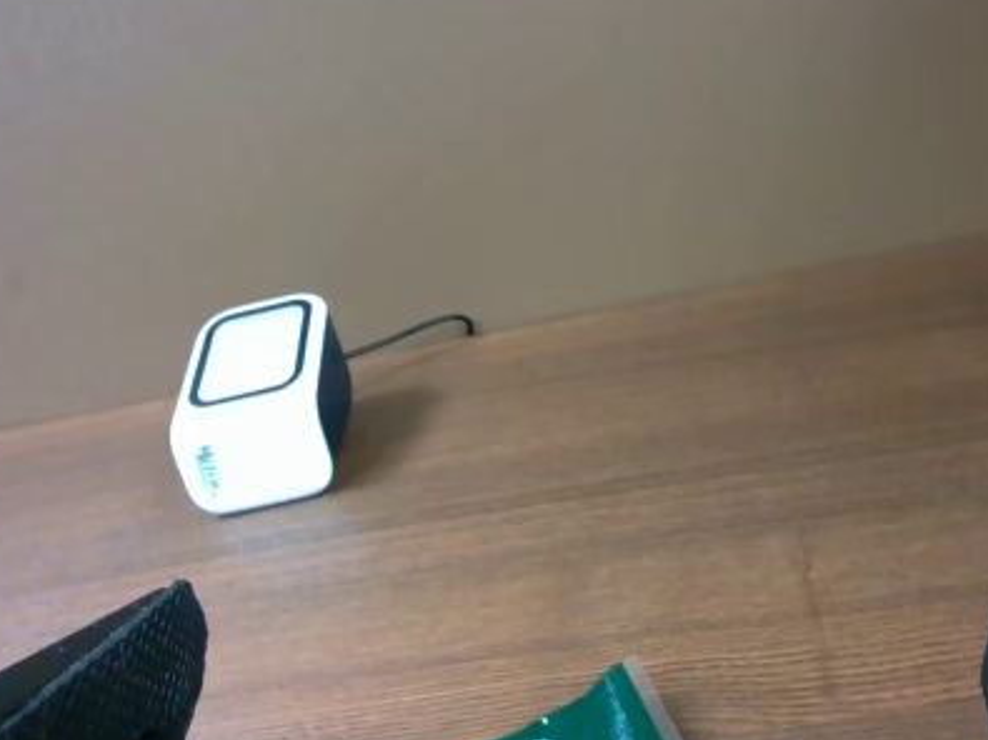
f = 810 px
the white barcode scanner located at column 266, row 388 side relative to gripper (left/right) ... left
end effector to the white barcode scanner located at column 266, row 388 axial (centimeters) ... 34
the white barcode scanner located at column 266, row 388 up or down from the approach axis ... down
